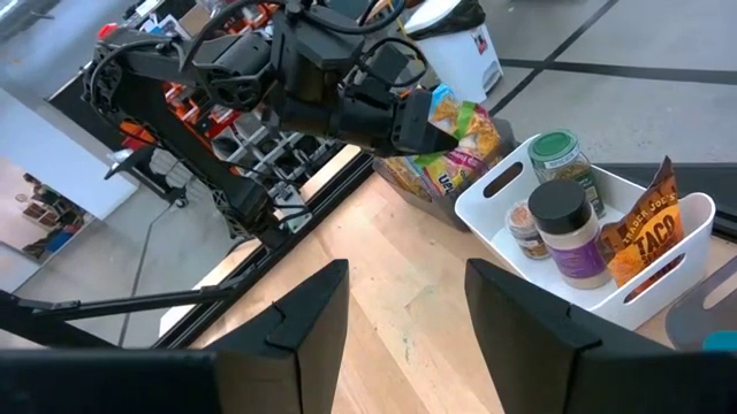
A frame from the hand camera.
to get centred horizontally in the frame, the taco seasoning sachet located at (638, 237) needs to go left.
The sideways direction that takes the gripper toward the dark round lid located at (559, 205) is right.
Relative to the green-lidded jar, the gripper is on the left.
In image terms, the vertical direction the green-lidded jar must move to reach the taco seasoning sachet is down.
